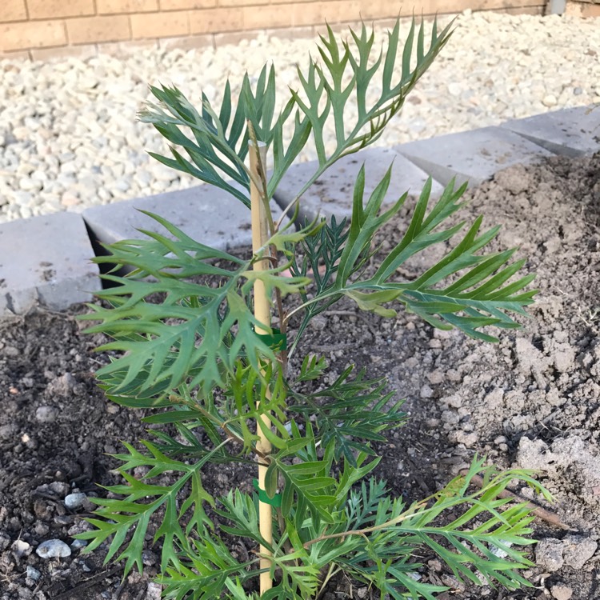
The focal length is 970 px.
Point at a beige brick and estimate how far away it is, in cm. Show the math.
Pixel: (63, 52)
Opposite edges: (30, 54), (97, 50)
Apparent size = √((97 - 30)² + (54 - 50)²) = 67 px
Physical size ≈ 20.6 cm
Depth = focal length · physical size / apparent size = 970 · 20.6 / 67 = 298.2 cm
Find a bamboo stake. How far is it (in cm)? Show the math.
Pixel: (265, 321)
Opposite edges: (258, 142), (265, 590)
Apparent size = √((265 - 258)² + (590 - 142)²) = 448 px
Physical size ≈ 43.7 cm
Depth = focal length · physical size / apparent size = 970 · 43.7 / 448 = 94.6 cm
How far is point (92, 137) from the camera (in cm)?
257.0
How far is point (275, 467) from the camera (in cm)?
98.3
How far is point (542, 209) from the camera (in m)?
1.86
